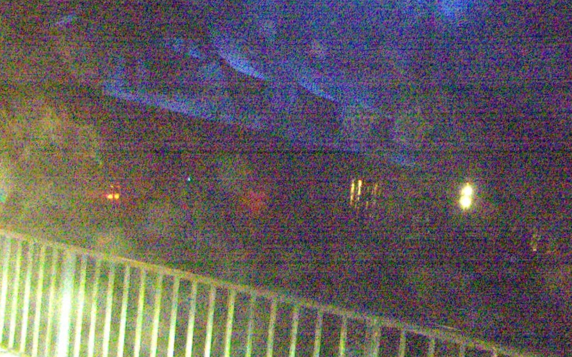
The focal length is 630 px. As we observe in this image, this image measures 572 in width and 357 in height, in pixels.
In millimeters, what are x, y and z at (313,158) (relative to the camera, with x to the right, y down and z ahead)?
(714, -464, 16033)

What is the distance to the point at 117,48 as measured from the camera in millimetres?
12091

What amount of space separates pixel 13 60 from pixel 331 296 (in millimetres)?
8641

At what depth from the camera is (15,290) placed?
1213cm

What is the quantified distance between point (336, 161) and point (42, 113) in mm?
7839

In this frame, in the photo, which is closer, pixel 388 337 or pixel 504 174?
pixel 388 337

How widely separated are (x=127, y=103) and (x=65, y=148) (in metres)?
3.17

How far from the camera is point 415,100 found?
23.5 meters

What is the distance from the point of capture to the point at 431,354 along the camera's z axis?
879 inches

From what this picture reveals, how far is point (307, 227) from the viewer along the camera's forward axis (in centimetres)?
1454

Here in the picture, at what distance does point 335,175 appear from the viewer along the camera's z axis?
16082 millimetres

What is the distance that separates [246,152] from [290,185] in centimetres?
123

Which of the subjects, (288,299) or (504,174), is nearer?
(288,299)

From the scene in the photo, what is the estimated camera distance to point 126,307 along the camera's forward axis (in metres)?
13.0

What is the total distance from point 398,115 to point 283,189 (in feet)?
37.3

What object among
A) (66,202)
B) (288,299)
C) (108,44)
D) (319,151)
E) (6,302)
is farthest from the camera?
(319,151)

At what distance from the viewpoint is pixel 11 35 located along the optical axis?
1201cm

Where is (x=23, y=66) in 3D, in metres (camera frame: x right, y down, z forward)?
(-3.81, -1.55, 9.75)

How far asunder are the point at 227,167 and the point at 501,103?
54.5 ft

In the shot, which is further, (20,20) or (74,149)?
(74,149)

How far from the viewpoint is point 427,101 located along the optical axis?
22791 mm

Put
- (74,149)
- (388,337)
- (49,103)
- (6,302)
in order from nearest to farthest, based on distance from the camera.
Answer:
(49,103) → (6,302) → (388,337) → (74,149)

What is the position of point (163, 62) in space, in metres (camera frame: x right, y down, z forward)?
(-2.78, -2.53, 15.01)
